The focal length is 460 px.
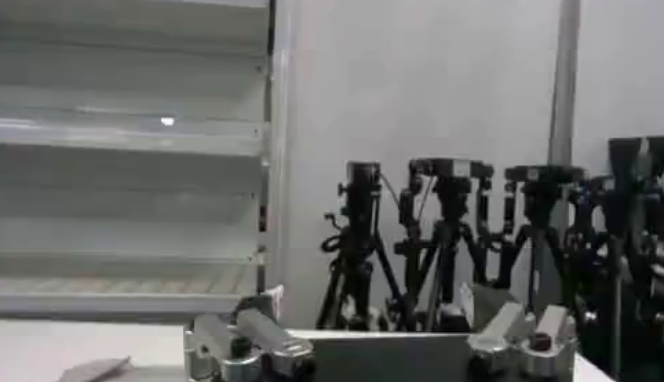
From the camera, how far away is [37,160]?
4.591 ft

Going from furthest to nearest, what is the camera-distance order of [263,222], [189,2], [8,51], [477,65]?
[477,65]
[8,51]
[189,2]
[263,222]

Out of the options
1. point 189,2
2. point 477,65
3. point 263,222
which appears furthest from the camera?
point 477,65

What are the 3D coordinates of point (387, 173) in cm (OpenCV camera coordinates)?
(20.9, -6.5, 168.8)

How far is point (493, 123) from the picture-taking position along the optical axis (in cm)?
174.7

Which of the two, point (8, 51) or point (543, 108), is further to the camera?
point (543, 108)

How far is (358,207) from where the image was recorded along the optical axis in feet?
3.957

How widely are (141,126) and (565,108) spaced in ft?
5.086

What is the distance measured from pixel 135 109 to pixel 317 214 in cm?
66.9

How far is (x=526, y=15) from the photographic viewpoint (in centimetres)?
175.8

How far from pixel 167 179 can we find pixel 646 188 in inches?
55.07

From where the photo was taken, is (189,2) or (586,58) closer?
(189,2)

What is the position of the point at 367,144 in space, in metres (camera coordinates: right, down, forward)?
(0.132, -0.171, 1.679)

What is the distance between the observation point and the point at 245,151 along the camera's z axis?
109.0cm

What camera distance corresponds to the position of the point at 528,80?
1.760 m

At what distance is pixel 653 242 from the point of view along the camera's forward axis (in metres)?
1.217

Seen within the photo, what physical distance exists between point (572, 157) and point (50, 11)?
1833 millimetres

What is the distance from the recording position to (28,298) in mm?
1052

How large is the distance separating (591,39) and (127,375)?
197.0 cm

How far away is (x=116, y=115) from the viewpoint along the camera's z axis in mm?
1443

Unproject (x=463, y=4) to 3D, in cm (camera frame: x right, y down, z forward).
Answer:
(50.8, -71.4, 173.4)

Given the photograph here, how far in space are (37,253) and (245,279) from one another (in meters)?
0.654

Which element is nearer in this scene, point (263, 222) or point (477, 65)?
point (263, 222)
